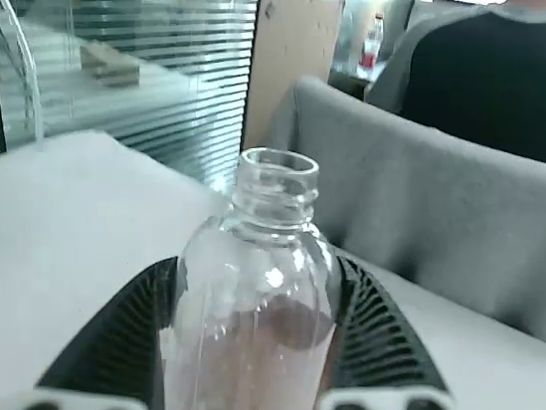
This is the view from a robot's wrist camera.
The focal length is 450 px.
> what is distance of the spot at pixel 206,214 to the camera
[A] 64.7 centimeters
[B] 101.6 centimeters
[A]
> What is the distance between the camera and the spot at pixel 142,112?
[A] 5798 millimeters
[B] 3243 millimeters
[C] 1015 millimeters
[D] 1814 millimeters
[C]
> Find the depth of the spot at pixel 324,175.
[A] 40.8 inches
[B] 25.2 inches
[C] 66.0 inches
[B]
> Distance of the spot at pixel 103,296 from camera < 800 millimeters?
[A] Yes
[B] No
[A]
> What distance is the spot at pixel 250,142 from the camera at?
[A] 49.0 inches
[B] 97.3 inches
[A]
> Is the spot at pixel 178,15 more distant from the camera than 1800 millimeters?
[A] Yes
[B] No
[B]
